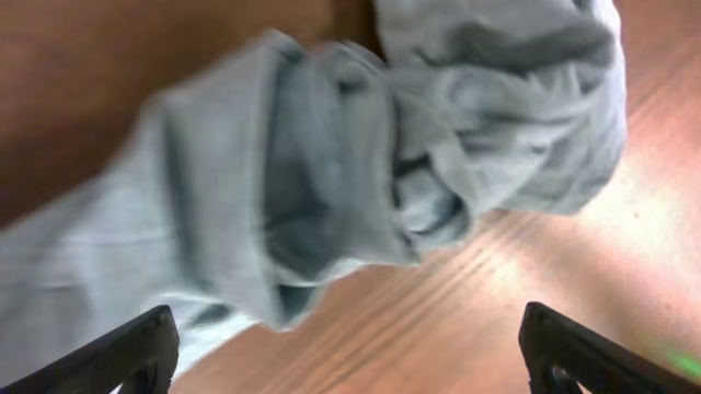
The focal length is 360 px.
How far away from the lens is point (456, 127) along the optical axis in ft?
0.493

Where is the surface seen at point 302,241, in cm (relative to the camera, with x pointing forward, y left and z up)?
(15.2, 2.1, -1.9)

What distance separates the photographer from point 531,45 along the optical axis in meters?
0.160

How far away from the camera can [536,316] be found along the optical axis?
8.8cm

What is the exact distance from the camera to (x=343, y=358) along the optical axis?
21.5 centimetres

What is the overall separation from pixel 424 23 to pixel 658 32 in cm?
21.8

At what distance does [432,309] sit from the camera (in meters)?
0.230

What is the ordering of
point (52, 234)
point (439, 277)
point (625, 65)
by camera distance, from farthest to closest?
point (625, 65), point (439, 277), point (52, 234)

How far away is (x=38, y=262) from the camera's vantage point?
0.493 ft

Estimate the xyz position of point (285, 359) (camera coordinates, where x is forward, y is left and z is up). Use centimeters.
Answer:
(20.3, 3.8, -9.3)

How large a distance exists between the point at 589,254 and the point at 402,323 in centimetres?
16.2

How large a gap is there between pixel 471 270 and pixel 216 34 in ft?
0.668

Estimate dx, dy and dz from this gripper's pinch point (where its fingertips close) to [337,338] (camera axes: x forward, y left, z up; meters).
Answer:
(0.116, 0.007, -0.050)

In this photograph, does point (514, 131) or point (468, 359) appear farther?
point (468, 359)

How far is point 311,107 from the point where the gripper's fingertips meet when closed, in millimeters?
86

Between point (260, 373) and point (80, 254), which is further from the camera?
point (260, 373)

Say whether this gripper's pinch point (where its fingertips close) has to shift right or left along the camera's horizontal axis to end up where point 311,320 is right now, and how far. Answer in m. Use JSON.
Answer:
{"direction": "left", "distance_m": 0.022}

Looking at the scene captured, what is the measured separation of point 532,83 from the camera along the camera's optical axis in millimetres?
154

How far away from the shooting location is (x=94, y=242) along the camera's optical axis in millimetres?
149

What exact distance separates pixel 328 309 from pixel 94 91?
159 millimetres

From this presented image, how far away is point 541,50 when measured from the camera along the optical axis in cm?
16.0

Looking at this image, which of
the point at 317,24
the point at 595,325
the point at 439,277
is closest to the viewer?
the point at 317,24

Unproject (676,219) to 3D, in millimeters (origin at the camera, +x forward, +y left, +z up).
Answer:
(299, -276, -19)

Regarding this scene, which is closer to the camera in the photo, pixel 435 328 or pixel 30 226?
pixel 30 226

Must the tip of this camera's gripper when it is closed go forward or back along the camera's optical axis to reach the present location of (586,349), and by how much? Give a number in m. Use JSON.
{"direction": "back", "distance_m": 0.026}

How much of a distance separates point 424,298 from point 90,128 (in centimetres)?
20.2

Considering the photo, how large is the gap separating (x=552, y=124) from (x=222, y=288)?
16.2 cm
